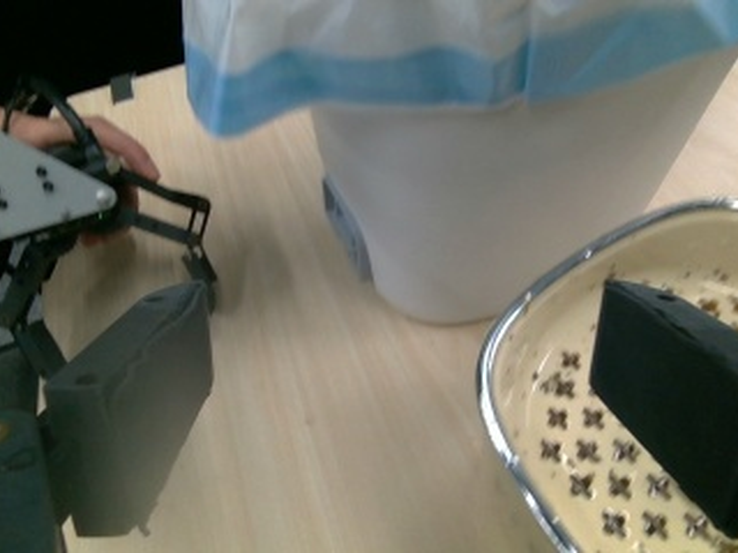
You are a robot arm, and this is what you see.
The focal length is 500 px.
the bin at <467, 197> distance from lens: 21.8cm
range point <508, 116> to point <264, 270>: 21.1cm
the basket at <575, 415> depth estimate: 16.6cm
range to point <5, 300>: 27.7cm
